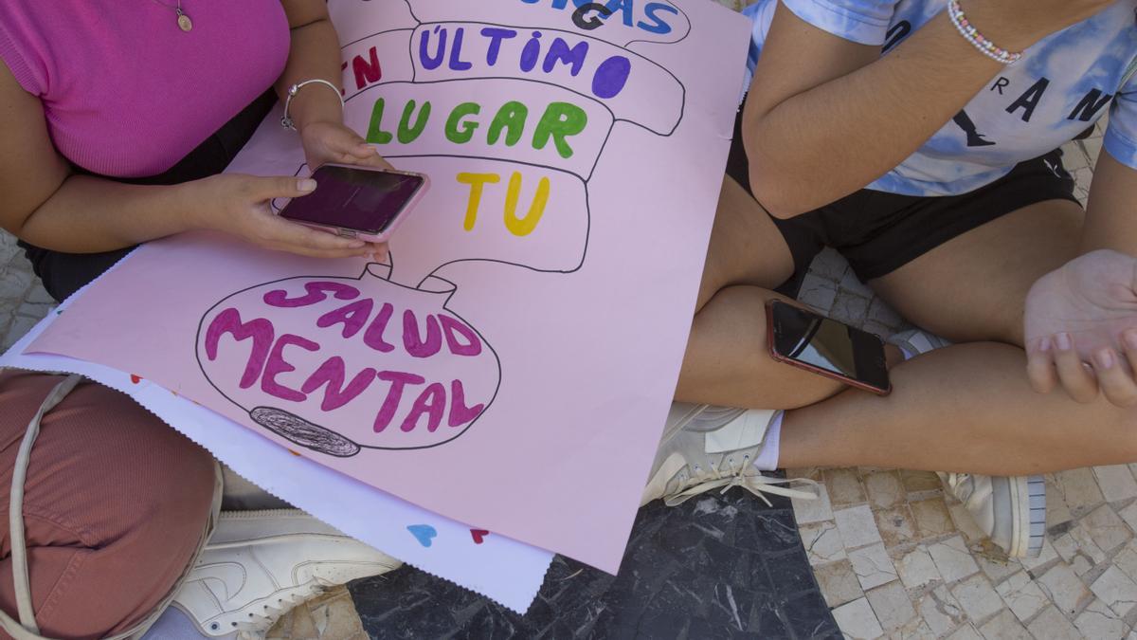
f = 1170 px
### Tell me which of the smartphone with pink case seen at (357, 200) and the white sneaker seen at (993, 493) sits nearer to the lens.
The smartphone with pink case.

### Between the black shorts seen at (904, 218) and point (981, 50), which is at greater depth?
The black shorts seen at (904, 218).

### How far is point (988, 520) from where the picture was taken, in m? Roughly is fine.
About 1.21m.

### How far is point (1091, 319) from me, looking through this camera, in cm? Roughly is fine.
About 99cm.

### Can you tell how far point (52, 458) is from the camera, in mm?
About 1012mm.

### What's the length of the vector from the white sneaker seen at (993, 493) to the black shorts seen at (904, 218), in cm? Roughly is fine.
About 30cm.

